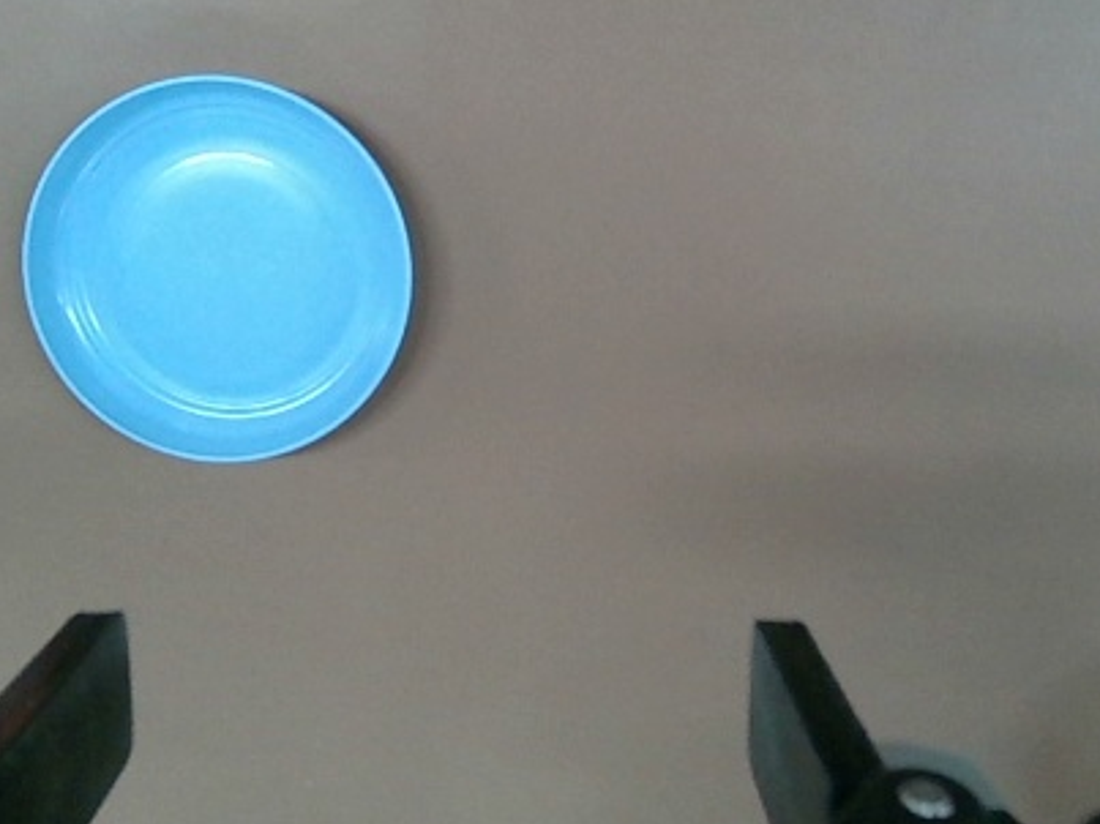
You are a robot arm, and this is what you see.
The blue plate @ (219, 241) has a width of 19.7 cm.
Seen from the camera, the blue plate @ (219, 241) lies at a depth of 54.9 cm.
